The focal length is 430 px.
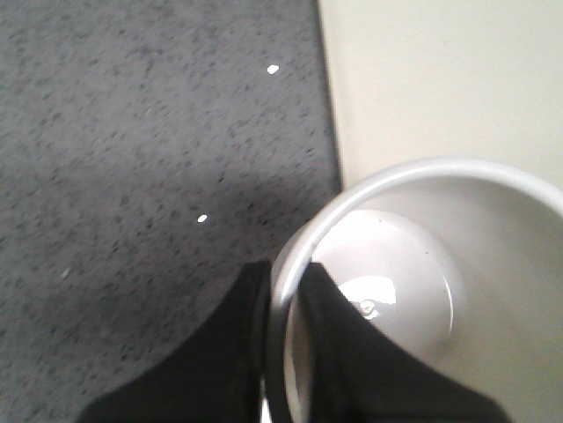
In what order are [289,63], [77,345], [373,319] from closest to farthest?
1. [373,319]
2. [77,345]
3. [289,63]

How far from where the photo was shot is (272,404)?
0.327ft

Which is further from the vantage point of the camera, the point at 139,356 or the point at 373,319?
the point at 139,356

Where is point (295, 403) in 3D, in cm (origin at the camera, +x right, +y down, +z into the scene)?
(0.3, 5.2, 10.8)

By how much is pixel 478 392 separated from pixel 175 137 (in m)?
0.207

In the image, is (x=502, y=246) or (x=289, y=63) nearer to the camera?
(x=502, y=246)

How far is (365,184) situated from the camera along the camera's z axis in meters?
0.117

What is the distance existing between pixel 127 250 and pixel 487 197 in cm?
16.6

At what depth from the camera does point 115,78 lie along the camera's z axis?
241 mm

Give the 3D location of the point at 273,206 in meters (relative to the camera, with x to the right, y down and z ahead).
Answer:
(-0.005, 0.008, 0.245)

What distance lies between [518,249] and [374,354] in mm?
99

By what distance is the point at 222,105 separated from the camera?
0.253m

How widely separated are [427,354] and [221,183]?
5.26 inches

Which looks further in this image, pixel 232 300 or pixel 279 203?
pixel 279 203

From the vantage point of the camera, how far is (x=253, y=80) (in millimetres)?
263

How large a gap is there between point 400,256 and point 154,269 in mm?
121

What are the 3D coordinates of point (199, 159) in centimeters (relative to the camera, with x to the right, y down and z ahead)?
(-4.6, -1.8, 24.1)

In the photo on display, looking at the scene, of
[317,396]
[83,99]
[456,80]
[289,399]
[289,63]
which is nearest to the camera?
[317,396]

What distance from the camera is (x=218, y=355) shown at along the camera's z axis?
7.3 cm

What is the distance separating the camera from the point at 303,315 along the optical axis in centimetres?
10.0

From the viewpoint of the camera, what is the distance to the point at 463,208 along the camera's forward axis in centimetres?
15.1

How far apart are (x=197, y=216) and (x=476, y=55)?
23.0cm

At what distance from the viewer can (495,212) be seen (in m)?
0.143
